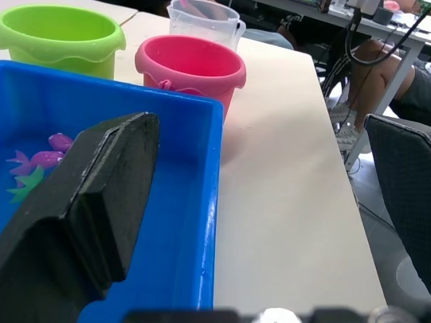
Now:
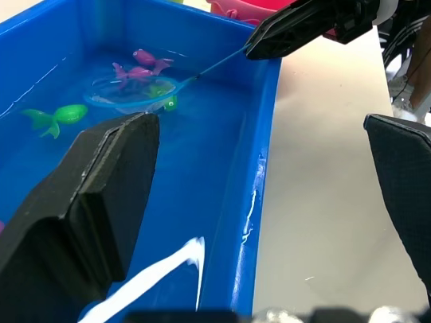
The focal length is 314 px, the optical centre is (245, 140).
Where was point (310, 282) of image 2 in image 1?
out of view
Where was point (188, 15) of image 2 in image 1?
[116, 90]
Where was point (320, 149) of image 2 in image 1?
[273, 214]
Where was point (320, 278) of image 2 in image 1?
out of view
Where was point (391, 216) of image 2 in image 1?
on the gripper
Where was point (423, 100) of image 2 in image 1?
hidden
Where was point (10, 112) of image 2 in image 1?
out of view
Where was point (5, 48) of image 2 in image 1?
out of view
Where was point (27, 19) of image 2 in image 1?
out of view
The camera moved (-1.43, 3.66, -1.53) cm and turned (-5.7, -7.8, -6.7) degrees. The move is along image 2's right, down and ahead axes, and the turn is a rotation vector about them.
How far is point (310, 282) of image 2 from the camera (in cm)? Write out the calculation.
Same point in image 1: out of view, so can't triangulate
Depth ~ 21.5 cm
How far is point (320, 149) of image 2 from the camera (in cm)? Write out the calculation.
Same point in image 1: (273, 214)
Lens distortion: small
Corrected for the turn = (273, 214) rotated by (5.7, 7.8, 6.7) degrees = (309, 188)
Shift in y = 188 - 149 = 39 px
Pixels from centre = 188 - 140 = 48 px
Depth = (focal length * move down - pixels from centre * move ahead) / shift = (314 * 3.66 - 48 * (-1.53)) / 39 = (1149.24 - (-73.44)) / 39 = 1222.68 / 39 = 31.4 cm
